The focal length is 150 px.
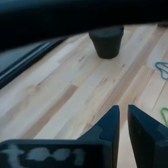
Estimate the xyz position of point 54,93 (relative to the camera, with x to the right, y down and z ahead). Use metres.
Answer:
(-0.085, 0.030, 0.477)

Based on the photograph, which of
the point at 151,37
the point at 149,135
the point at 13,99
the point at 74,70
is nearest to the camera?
the point at 149,135

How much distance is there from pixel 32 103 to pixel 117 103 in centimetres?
24.6

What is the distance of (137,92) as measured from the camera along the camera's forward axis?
0.415 meters

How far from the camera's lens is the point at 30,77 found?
0.548 meters

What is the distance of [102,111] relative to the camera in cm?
40.0

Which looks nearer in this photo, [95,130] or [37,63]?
[95,130]

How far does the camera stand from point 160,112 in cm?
36.0

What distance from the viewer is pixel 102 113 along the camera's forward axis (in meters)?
0.397

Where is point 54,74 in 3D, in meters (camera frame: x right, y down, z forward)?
(-0.098, -0.034, 0.540)

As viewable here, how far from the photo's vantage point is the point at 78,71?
526mm

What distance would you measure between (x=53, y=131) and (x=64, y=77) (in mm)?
189

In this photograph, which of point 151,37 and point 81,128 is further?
point 151,37

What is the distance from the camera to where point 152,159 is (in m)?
0.057

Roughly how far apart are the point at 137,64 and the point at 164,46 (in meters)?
0.149

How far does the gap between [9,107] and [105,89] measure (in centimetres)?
28.3

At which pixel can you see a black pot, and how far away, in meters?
[106,42], 0.475 meters

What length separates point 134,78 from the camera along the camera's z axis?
45.4 cm
